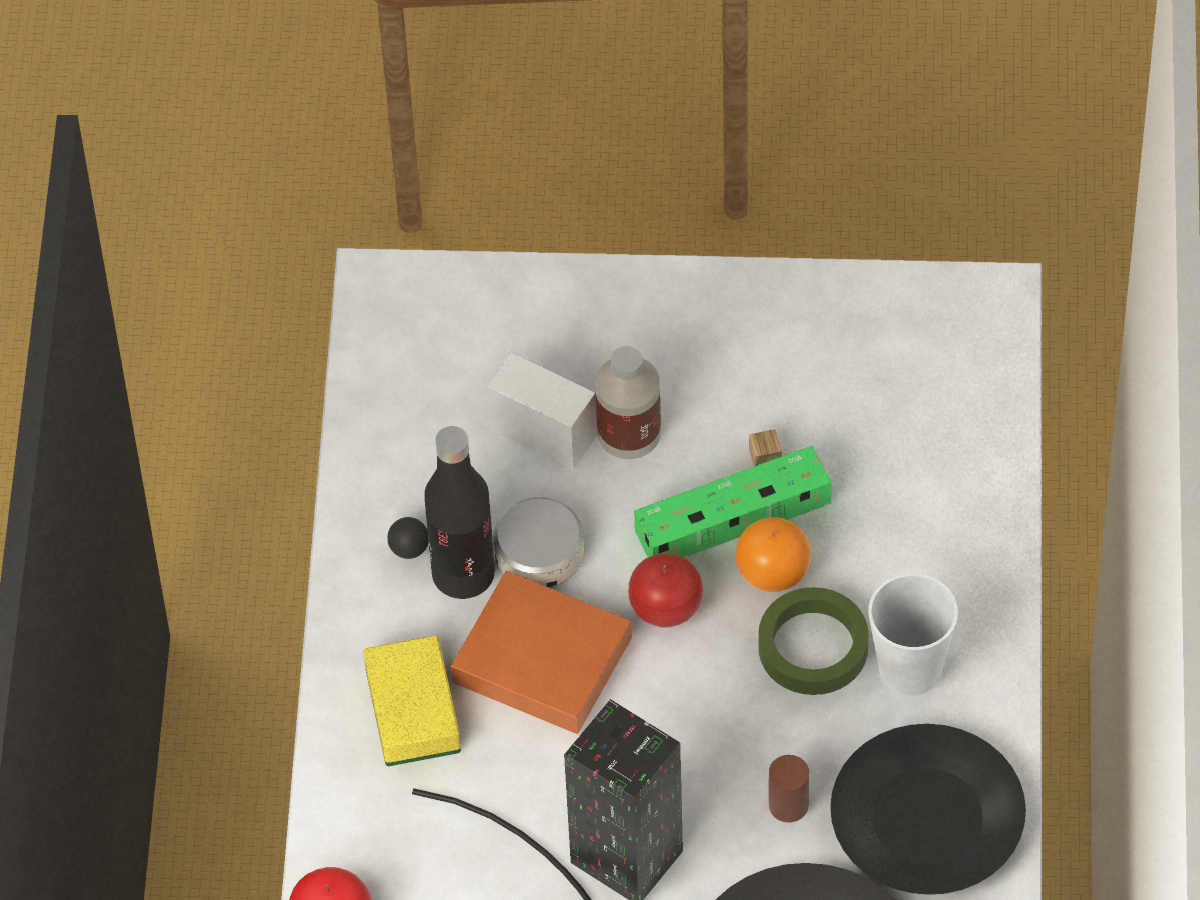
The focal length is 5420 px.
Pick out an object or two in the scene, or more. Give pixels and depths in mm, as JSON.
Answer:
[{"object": "bottle", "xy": [458, 520], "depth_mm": 5013}]

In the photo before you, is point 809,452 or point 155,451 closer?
point 809,452

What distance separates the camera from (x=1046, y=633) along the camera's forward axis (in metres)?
6.00

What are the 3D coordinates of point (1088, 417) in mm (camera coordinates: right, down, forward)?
(554, -37, 6152)

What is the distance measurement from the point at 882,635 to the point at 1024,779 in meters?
0.19

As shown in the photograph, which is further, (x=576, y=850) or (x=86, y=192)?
(x=86, y=192)

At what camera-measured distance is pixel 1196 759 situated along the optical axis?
433.3 centimetres

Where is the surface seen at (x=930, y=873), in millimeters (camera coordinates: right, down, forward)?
(302, 387, 4948)

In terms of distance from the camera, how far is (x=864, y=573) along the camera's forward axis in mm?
5134

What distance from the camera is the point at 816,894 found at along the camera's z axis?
4.94m

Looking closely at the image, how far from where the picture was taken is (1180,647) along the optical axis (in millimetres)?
4423

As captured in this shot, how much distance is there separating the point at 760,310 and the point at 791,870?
24.83 inches

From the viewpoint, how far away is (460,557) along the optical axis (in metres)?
5.07

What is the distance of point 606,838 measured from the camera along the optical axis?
4.88 m

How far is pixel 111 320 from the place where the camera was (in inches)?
215.71

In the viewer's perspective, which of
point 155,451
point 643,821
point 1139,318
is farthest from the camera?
point 155,451

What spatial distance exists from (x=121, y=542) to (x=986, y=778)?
1060 mm

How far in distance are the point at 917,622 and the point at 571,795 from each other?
40.8 centimetres
